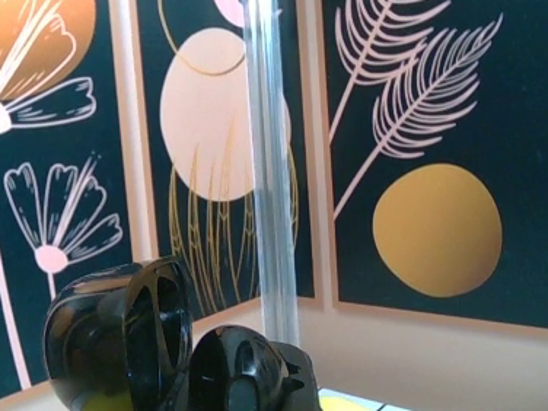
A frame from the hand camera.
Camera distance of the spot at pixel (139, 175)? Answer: 0.726 metres
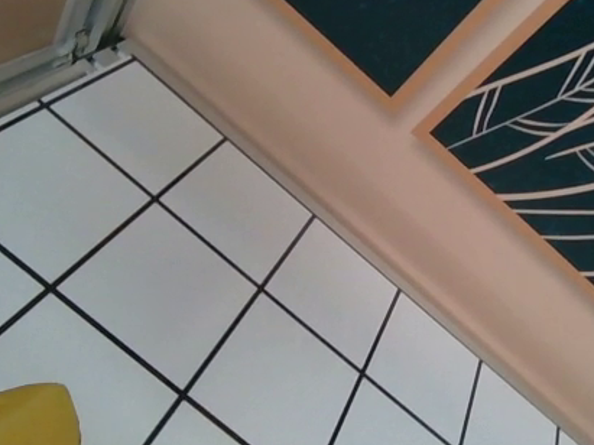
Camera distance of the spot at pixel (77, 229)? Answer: 0.377 metres
